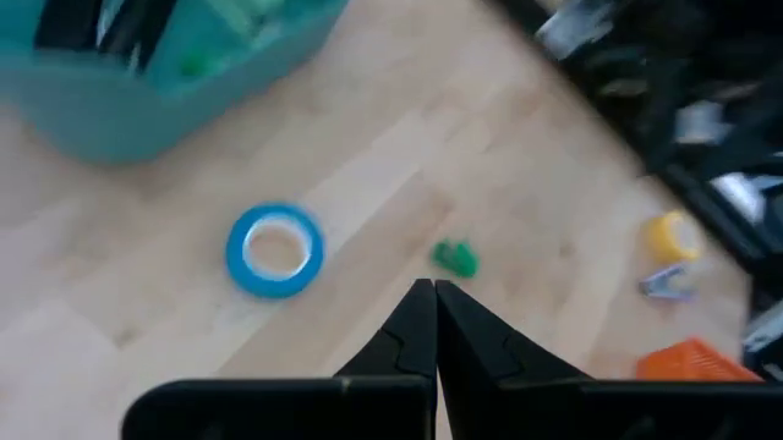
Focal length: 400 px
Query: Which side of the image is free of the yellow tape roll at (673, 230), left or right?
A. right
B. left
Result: B.
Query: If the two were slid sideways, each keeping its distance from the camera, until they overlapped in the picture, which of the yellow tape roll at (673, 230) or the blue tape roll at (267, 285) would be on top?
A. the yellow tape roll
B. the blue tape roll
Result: B.
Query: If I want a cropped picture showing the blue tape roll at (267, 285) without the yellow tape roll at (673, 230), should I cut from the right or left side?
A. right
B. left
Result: A.
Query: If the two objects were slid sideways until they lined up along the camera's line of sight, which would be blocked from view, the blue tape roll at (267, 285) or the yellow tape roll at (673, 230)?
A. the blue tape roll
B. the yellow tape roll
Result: B.
